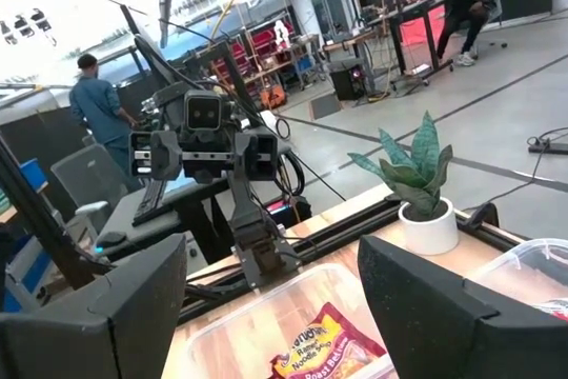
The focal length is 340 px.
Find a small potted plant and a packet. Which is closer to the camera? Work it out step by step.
Small potted plant: at (413, 175), depth ≈ 59.8 cm
Packet: at (332, 348), depth ≈ 45.0 cm
Comparison: 45.0 < 59.8
Closer: packet
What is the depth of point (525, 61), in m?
4.001
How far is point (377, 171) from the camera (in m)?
0.643
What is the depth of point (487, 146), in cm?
268.7
